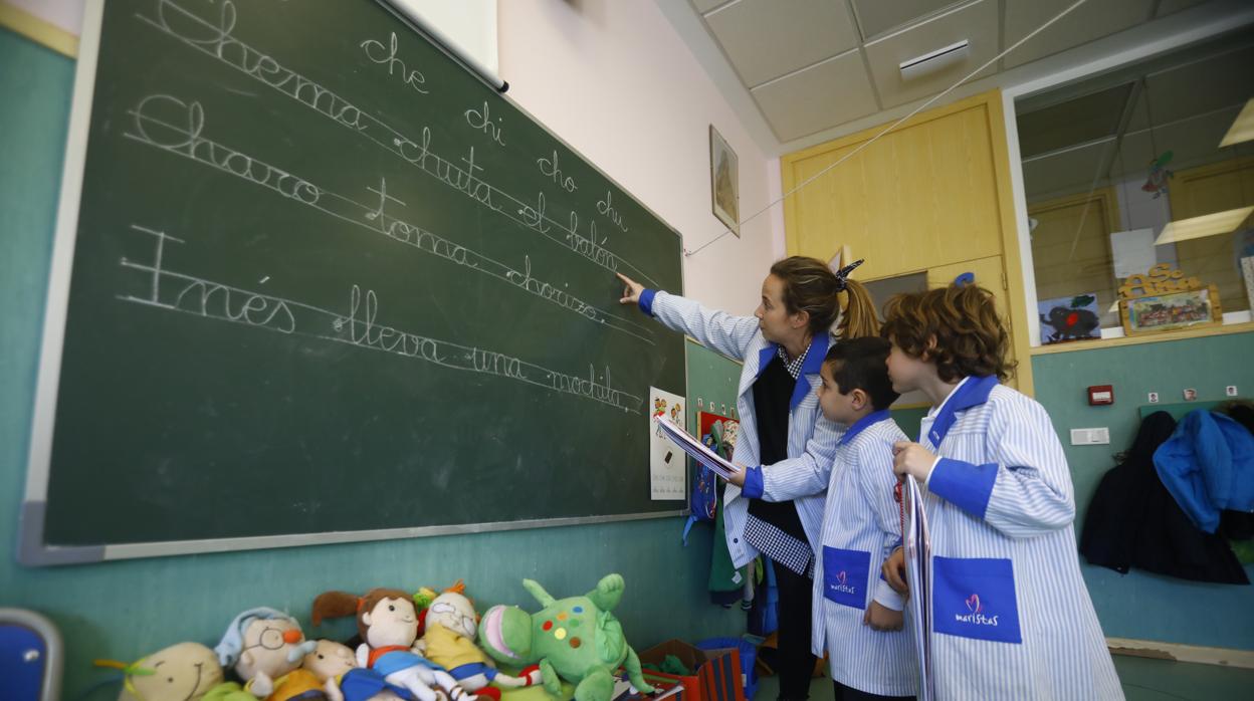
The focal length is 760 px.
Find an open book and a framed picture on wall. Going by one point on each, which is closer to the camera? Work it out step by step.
Open book: at (696, 449), depth: about 200.0 cm
Framed picture on wall: at (723, 182), depth: about 350.8 cm
Comparison: 200.0 < 350.8
Closer to the camera: open book
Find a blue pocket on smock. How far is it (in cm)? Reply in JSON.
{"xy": [975, 599], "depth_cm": 150.9}
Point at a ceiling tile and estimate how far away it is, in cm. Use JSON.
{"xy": [817, 96], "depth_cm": 378.8}
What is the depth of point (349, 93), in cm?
165.5
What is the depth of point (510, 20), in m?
2.160
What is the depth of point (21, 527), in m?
1.208
